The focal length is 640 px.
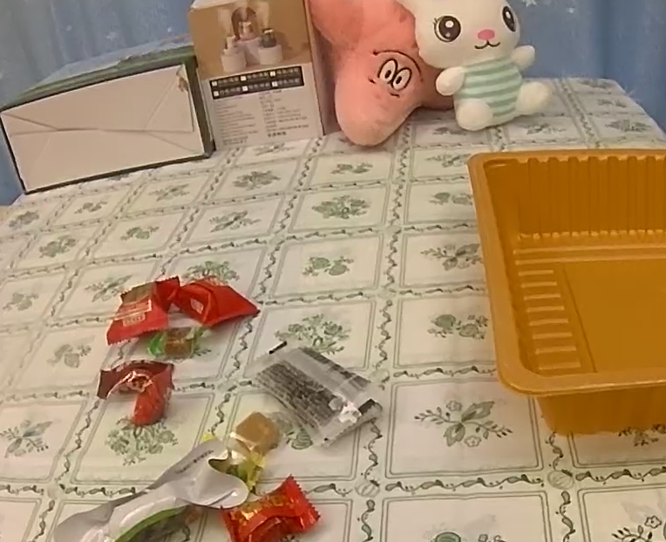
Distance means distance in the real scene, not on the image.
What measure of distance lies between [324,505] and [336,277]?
0.211 metres

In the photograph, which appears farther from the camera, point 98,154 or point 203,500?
point 98,154

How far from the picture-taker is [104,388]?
422mm

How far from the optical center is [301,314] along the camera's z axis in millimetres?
469

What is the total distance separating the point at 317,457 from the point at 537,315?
0.177m

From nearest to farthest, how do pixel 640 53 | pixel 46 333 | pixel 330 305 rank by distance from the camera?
1. pixel 330 305
2. pixel 46 333
3. pixel 640 53

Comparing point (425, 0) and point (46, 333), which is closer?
point (46, 333)

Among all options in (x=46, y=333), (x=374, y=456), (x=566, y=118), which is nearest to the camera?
(x=374, y=456)

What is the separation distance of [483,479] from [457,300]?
0.159 m

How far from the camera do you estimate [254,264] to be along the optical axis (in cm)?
54.0

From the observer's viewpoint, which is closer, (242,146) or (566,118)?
(566,118)

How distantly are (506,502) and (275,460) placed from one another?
132mm

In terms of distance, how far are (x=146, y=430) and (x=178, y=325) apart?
0.342 ft

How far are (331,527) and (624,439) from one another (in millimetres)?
166

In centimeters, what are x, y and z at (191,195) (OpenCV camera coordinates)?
(-15.0, -8.3, 68.1)

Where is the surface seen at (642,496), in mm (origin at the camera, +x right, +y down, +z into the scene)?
(156, 110, 289)

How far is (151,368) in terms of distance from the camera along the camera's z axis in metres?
0.431

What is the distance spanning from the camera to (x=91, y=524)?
0.326 m

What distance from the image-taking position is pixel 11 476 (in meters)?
0.386

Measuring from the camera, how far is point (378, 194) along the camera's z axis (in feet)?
1.964

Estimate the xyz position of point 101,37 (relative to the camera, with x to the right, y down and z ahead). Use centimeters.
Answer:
(-42.7, -44.3, 109.9)

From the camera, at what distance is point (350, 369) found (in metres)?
0.411

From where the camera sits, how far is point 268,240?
0.565 metres
